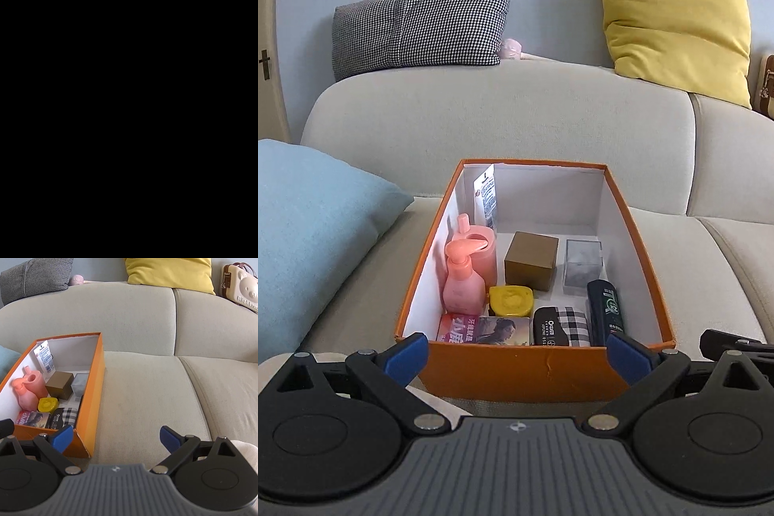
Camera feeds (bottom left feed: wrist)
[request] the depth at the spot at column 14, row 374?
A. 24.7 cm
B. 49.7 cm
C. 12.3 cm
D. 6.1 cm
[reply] A
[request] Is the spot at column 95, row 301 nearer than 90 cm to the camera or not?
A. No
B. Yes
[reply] B
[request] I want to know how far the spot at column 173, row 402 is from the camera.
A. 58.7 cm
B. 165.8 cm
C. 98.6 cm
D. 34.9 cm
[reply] D
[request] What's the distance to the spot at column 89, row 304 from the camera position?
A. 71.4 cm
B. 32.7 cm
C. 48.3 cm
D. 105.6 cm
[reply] C
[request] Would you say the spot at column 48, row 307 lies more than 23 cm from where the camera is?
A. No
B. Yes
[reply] B
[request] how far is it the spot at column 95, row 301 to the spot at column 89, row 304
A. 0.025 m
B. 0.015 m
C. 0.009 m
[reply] A
